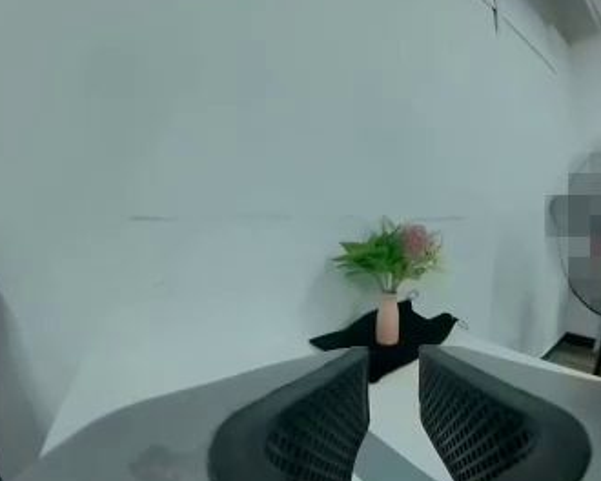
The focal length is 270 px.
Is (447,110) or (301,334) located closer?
(301,334)

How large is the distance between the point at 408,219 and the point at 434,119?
13.87 inches

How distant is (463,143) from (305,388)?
1009 mm

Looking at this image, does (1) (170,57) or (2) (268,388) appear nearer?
(2) (268,388)

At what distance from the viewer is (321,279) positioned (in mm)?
678

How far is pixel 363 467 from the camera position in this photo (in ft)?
0.994

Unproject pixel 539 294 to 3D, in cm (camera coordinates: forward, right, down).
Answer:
(119.8, 136.3, 36.0)

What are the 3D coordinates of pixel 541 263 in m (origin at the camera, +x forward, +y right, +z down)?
(1.169, 1.347, 0.166)

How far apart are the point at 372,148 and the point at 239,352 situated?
1.959ft

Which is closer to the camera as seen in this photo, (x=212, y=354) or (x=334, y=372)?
(x=334, y=372)

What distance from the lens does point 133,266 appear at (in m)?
0.528

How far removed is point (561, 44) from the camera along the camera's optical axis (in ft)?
3.781

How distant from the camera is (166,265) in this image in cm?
55.1

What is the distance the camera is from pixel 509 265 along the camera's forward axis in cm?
101.1

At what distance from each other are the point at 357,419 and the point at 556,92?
7.122ft

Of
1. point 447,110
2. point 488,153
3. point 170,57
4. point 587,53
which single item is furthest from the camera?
point 587,53

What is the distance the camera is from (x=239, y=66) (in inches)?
21.61

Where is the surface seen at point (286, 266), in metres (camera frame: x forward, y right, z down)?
(0.643, -0.032, 0.060)

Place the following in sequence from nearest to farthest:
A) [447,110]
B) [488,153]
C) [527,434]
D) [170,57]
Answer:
[527,434] → [170,57] → [447,110] → [488,153]

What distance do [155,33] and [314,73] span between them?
363 millimetres

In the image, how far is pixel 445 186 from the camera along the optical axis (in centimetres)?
80.4

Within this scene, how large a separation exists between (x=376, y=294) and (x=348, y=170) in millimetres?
350

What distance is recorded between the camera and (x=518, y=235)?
40.14 inches
